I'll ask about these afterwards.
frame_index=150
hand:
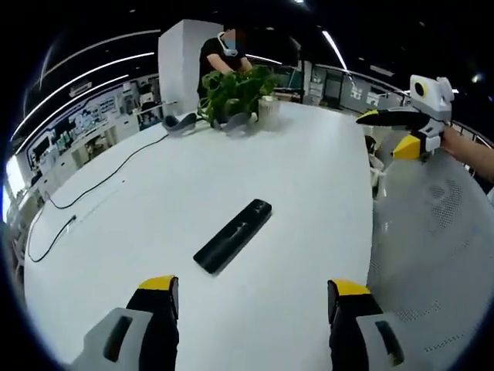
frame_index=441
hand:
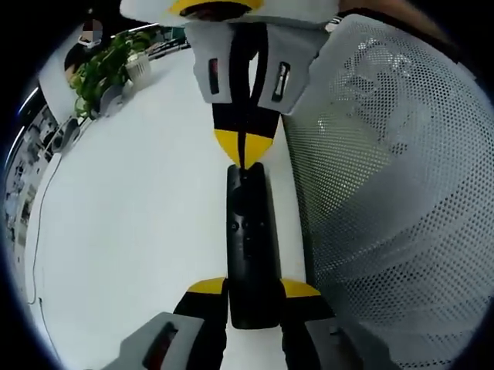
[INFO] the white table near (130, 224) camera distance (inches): 5.8
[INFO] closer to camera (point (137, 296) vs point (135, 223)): point (137, 296)
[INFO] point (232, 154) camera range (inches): 5.4
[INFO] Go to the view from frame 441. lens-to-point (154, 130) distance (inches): 8.8
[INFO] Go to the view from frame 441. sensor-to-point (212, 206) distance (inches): 6.2
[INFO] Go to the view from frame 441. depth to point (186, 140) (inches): 8.1
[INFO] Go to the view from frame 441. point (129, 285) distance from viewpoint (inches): 4.5
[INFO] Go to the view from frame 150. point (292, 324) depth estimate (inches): 5.7
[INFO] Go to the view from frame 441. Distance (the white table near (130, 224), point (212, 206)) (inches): 4.1
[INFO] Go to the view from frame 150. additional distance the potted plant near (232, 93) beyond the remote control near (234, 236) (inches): 11.7
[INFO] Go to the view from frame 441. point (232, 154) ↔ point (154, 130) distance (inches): 7.6
